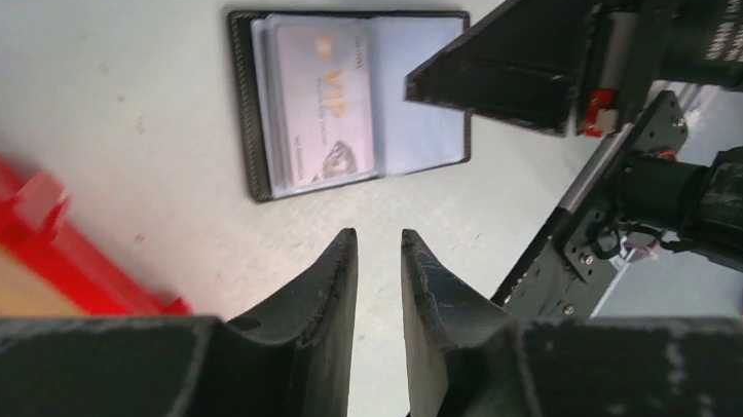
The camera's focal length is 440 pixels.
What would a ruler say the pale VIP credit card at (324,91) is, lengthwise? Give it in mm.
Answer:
~86 mm
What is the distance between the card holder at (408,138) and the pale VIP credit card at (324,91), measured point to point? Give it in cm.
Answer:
~6.6 cm
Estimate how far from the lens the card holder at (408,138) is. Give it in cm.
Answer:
~28.7 cm
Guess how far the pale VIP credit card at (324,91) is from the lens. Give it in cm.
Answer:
~25.0 cm
